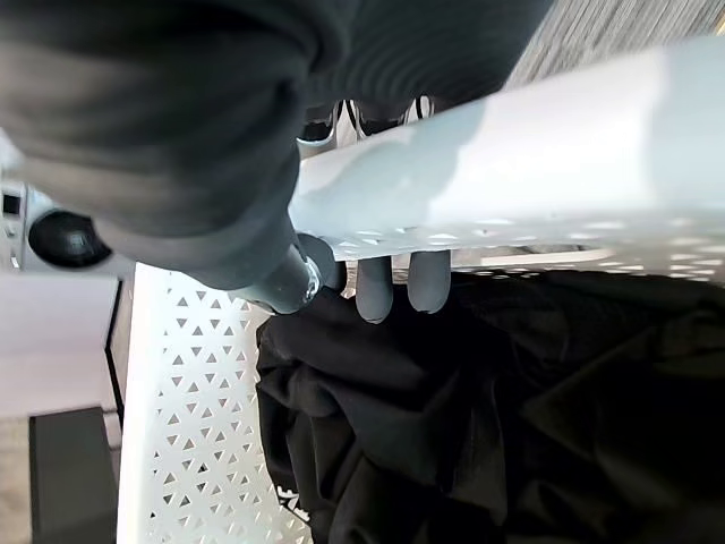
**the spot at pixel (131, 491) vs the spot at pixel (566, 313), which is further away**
spot at pixel (131, 491)

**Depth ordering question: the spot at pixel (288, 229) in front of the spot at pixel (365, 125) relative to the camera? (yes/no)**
yes

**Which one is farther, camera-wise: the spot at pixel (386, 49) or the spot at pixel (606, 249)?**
spot at pixel (606, 249)

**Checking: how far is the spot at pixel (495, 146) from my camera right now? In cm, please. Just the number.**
7.3

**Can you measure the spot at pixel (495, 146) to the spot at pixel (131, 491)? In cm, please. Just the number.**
23.9

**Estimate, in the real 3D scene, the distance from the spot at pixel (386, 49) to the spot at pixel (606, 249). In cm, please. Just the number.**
7.7

